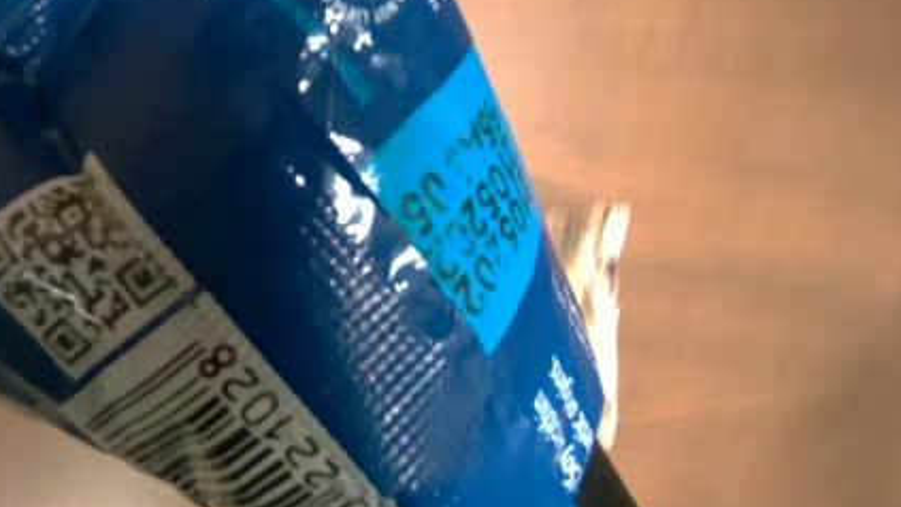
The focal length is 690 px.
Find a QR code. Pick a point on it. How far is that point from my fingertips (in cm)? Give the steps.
Where the fingertips would meet: at (428, 445), depth ≈ 9.5 cm
QR code: at (71, 260), depth ≈ 5.3 cm
Ahead = object depth - fingertip depth = 5.3 - 9.5 = -4.2 cm
Right of the fingertips ≈ -2.7 cm
Down from the fingertips ≈ -2.9 cm
Total distance = √(ahead² + right² + down²) = √((-4.2)² + (-2.7)² + (-2.9)²) = 5.8 cm
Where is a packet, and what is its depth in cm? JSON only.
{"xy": [141, 186], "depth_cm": 5.3}
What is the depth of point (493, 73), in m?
0.471
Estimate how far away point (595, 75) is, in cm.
49.3
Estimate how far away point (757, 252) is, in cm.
53.2
